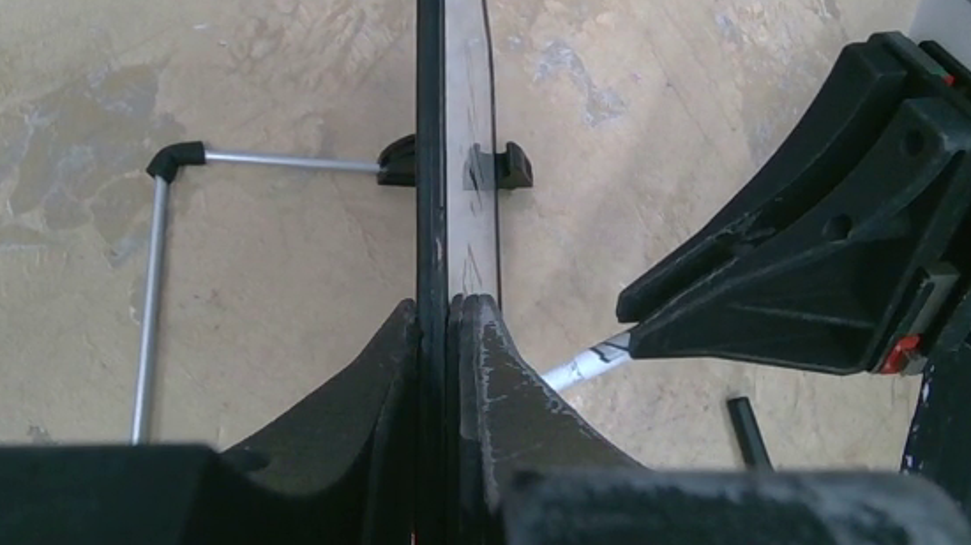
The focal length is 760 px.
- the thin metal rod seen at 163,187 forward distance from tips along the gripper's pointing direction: 13 cm
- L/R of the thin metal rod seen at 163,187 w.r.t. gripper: Left
